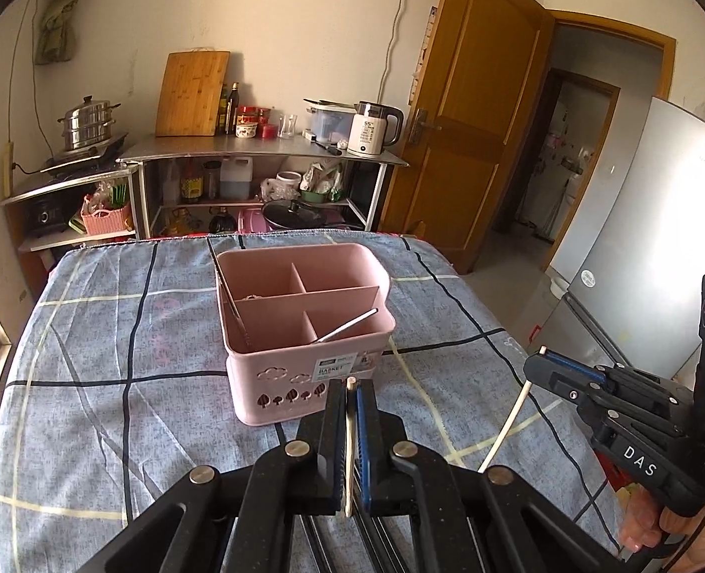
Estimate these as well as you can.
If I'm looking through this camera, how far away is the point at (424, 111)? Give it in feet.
4.1 feet
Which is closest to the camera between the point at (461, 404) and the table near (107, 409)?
the table near (107, 409)
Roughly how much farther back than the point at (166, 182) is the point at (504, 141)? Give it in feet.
0.9 feet
